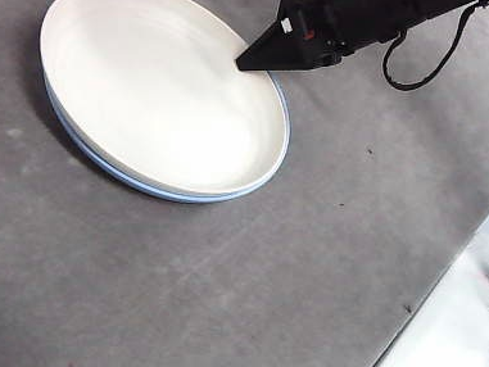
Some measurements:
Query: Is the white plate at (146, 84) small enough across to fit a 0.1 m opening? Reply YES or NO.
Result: NO
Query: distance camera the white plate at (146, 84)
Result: 478 mm
